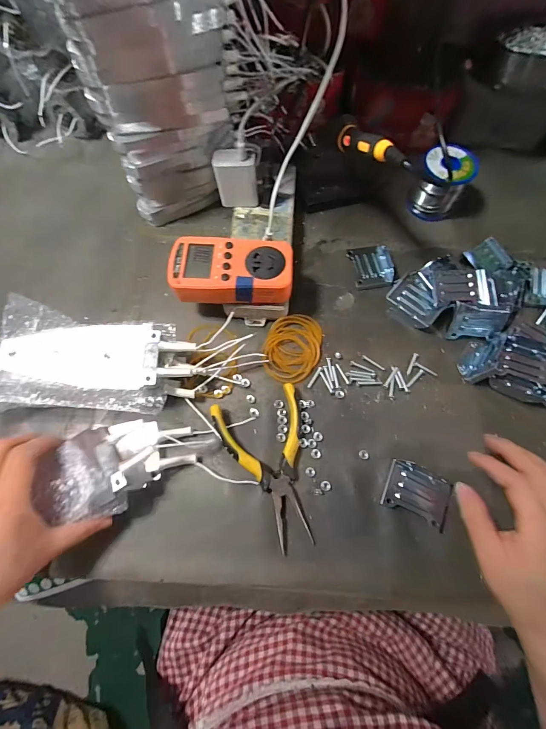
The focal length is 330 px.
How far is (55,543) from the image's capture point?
0.868 feet

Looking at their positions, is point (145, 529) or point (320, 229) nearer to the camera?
point (145, 529)

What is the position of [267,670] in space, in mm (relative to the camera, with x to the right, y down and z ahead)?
(-5, 292, 319)

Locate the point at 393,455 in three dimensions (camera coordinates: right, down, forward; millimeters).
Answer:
(123, 92, 341)

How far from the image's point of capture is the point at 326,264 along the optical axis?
1.406 ft

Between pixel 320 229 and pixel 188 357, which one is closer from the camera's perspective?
pixel 188 357

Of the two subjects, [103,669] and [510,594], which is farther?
[103,669]

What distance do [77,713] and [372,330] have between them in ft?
3.548

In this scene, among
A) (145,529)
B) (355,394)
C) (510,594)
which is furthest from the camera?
(355,394)

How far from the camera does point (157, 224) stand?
447 mm

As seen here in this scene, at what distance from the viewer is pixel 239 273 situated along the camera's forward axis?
34.2cm

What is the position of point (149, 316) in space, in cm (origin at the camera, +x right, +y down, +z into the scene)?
(-14.6, -5.7, 39.5)

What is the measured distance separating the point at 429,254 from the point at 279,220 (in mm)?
201

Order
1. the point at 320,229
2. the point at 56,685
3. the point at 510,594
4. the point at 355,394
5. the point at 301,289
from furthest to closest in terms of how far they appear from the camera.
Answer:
1. the point at 56,685
2. the point at 320,229
3. the point at 301,289
4. the point at 355,394
5. the point at 510,594

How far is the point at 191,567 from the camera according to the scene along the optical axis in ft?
0.997

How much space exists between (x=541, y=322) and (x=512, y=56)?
31.7 centimetres

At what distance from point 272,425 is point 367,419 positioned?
0.331 feet

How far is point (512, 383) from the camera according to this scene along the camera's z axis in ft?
1.172

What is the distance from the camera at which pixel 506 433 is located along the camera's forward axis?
363mm

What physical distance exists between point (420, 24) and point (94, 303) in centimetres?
53.4

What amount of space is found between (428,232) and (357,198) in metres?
0.107

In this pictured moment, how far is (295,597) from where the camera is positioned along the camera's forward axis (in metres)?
0.309

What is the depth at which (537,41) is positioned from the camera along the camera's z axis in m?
0.381
